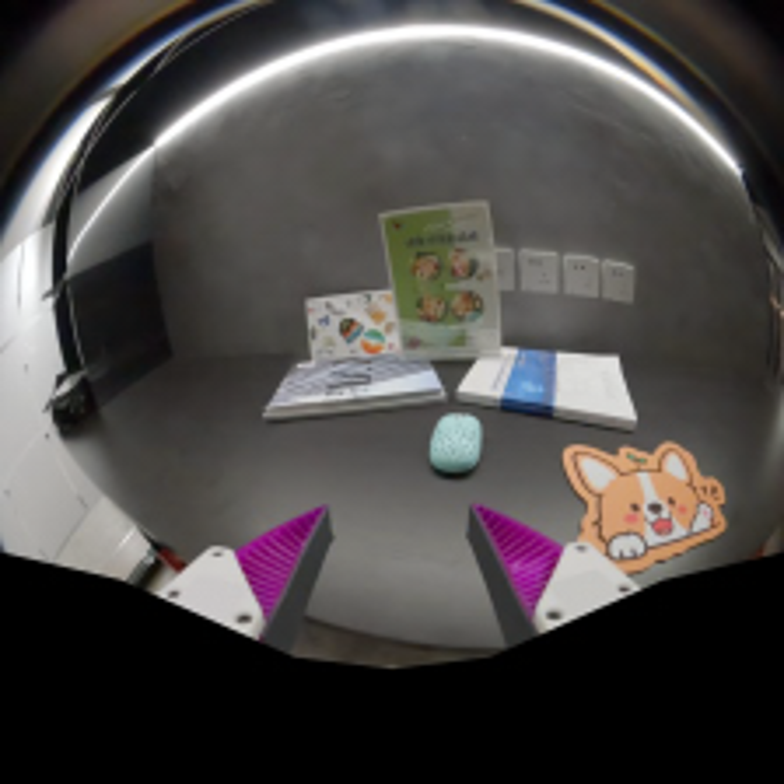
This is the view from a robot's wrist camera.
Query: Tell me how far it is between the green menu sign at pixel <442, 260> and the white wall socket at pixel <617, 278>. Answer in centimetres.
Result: 41.0 centimeters
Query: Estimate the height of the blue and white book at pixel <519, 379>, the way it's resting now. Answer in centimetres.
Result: 2.9 centimeters
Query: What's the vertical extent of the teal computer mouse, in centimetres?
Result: 3.5 centimeters
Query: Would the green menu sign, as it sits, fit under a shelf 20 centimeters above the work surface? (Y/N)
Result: N
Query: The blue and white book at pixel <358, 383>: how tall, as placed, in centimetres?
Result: 2.5 centimeters
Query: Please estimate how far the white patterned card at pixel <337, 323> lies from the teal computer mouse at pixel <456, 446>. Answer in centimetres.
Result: 45.4 centimeters
